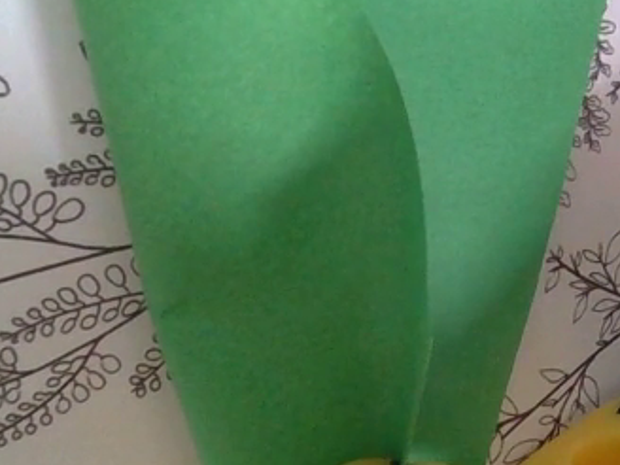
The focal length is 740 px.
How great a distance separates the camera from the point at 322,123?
7.9cm

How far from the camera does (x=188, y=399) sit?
3.48 inches

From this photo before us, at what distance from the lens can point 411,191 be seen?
8.5 centimetres

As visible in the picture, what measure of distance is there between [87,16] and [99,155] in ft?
0.051

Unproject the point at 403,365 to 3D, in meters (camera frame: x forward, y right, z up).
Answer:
(0.088, 0.011, -0.016)

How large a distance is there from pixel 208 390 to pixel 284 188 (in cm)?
2.5

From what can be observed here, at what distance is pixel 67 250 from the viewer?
0.284ft

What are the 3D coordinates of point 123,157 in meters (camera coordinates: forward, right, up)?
(0.082, -0.020, 0.008)

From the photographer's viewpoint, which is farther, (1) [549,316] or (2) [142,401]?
(1) [549,316]

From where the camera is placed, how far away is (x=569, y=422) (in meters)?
0.122

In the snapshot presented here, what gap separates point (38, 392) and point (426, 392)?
4.9 cm

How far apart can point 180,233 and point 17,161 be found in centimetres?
2.0

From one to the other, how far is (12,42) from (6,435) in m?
0.044

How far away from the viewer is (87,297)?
8.8 centimetres

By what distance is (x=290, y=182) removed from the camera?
8.0 cm

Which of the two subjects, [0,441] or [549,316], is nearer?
[0,441]

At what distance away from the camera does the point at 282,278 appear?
8.2cm

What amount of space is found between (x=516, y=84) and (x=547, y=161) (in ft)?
0.043

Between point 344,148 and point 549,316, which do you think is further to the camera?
point 549,316

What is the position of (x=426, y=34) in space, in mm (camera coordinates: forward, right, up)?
(89, 14, 24)

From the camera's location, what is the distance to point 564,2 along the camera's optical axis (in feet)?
0.316
